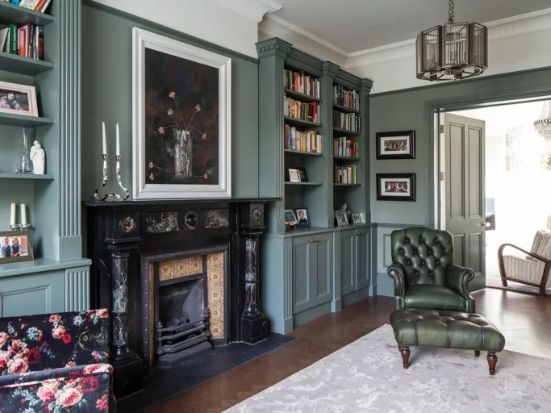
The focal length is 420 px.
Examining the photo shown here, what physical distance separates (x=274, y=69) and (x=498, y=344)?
2.97 m

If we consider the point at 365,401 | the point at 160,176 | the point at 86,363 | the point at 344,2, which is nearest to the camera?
the point at 86,363

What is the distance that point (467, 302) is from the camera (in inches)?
142

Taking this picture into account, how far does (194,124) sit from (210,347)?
6.22ft

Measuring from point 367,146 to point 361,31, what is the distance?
1.48m

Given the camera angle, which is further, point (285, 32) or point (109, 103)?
point (285, 32)

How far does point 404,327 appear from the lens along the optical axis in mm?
3048

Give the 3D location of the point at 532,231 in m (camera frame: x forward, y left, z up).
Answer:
(8.31, -5.02, -0.50)

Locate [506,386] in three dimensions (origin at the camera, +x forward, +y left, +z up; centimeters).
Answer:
(290, -158, -124)

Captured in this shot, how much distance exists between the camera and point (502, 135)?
28.3 feet

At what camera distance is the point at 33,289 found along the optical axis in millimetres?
2253

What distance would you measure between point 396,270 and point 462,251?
87.7 inches

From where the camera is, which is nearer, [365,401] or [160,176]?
[365,401]

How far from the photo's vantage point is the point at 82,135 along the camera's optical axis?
2.76 m

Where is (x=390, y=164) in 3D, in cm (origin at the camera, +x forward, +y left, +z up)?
(556, -152, 55)

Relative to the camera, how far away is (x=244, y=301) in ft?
12.4

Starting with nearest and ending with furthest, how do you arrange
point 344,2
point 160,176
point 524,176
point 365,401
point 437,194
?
point 365,401, point 160,176, point 344,2, point 437,194, point 524,176

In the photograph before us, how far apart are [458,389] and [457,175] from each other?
3387mm

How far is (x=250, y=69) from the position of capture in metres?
4.07

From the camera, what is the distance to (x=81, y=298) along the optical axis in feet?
8.05

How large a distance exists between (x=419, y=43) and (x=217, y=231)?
7.16 feet

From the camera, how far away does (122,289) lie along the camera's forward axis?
2.74 meters

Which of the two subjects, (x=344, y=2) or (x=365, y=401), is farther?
(x=344, y=2)
